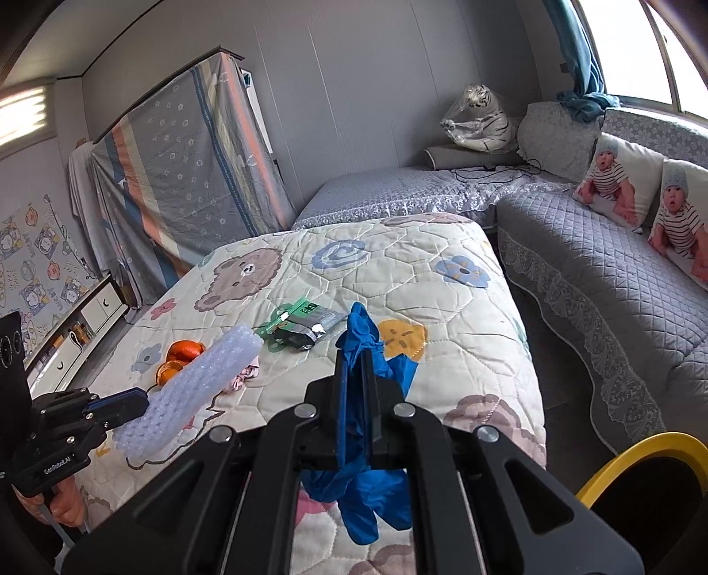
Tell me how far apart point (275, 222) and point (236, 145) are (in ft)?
1.85

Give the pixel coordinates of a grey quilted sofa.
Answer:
(597,288)

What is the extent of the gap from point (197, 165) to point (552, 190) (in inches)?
79.56

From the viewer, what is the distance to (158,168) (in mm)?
1412

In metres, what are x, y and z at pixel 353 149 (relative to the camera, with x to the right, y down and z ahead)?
(-0.003, -1.039, 1.863)

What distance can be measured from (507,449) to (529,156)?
6.663 feet

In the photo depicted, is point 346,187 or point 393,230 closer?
point 393,230

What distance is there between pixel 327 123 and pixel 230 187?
86.2 centimetres

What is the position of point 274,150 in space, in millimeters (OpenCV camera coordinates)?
(-623, -1069, 1863)

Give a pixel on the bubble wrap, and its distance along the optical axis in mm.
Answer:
[199, 389], 148 mm

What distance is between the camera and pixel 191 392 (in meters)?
0.15

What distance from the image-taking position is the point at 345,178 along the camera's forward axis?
1870mm

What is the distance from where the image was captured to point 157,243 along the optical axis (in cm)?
170.1

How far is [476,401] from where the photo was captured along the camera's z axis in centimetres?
19.7

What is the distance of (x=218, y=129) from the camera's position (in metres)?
1.31

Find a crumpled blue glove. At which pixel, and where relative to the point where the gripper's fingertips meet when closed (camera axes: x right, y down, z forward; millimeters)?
[367, 482], offset (5, 57, -23)

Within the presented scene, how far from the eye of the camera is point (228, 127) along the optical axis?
1.31m

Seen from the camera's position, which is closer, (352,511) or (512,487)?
(512,487)

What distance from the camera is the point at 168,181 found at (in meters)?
1.47

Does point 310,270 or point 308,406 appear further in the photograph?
point 310,270
